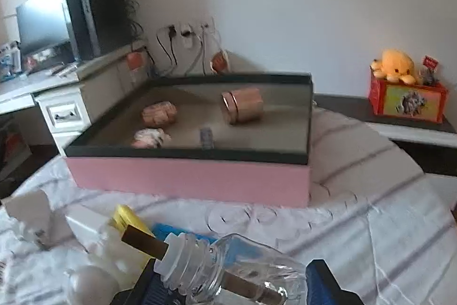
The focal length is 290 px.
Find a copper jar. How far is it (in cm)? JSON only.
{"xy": [241, 104], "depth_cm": 37.2}
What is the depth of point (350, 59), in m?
1.122
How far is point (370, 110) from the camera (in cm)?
110.2
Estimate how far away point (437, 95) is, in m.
0.915
